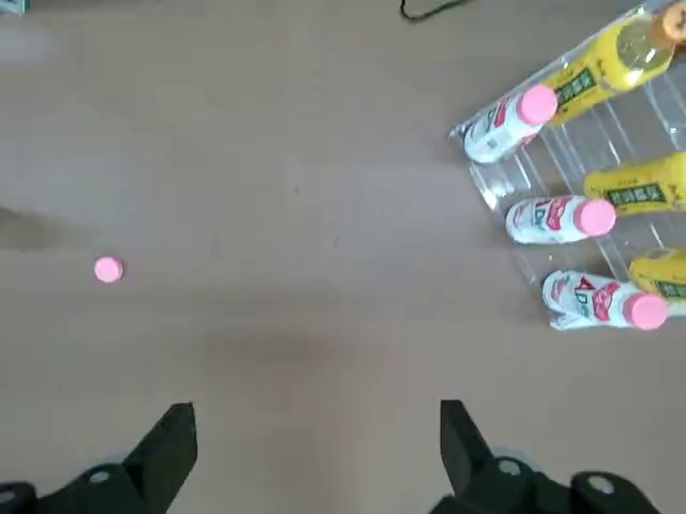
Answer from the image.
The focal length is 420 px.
[request] To get the bottle rack at pixel (592, 138) centred in the shot as soon as possible, should the camera turn left or right?
[reply] Right.
[request] Drag the pink cap at pixel (537, 107) horizontally toward the nearest side edge of the frame. Which of its sides is at the front, right or left?
[reply] Right.
